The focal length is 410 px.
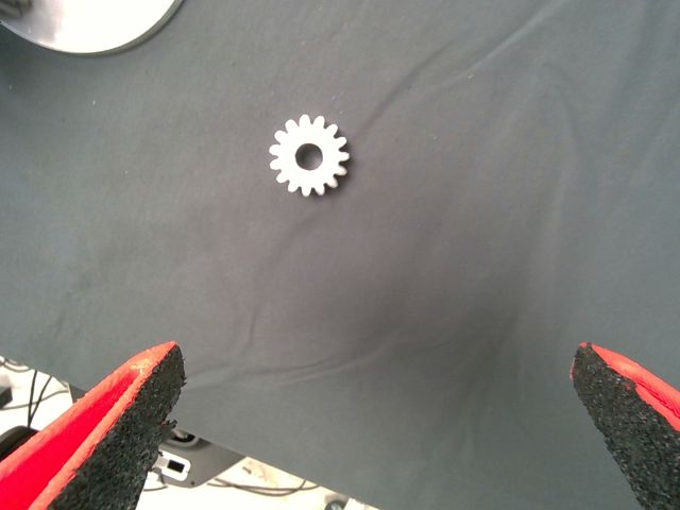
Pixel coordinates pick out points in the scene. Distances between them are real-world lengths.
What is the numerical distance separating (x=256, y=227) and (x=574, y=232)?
0.191m

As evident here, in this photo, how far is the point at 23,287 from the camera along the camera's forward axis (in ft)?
0.855

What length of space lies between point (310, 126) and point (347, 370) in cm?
15.4

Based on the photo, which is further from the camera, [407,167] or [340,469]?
[340,469]

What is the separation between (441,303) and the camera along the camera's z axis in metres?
0.258

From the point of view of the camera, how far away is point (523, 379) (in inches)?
10.57

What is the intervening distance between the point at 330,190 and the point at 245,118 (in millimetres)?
63

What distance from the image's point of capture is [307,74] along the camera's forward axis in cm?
22.7

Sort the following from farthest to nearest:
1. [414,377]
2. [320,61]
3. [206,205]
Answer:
[414,377] → [206,205] → [320,61]

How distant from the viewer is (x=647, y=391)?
0.077 meters

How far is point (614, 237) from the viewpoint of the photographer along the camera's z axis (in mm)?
245

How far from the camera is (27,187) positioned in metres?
0.245

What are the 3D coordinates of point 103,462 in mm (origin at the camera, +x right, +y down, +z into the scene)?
(-40, 33, 67)

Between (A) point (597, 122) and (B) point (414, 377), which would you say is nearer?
(A) point (597, 122)

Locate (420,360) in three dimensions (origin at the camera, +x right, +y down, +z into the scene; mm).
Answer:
(50, 64, 268)

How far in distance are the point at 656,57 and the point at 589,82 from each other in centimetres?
3.6

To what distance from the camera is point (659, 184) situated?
9.31 inches

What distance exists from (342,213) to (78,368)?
0.682 feet

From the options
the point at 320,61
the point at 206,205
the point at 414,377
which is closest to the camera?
the point at 320,61

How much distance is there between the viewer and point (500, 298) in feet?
0.839

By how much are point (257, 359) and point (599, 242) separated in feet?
0.743

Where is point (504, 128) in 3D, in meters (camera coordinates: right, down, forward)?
(0.091, -0.076, 0.231)
